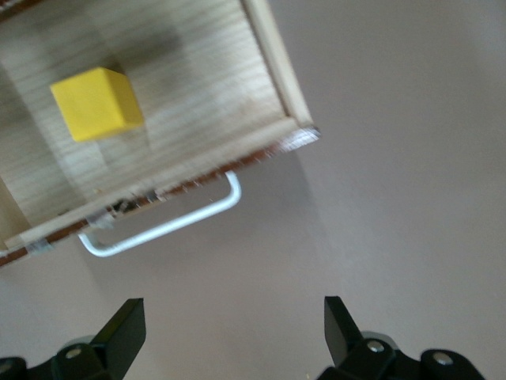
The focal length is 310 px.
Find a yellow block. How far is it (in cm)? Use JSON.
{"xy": [96, 99], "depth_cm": 25.1}
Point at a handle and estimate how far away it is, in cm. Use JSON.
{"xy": [92, 245], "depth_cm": 29.8}
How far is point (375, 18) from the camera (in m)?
0.38
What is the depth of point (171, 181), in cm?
26.6
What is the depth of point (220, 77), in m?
0.29
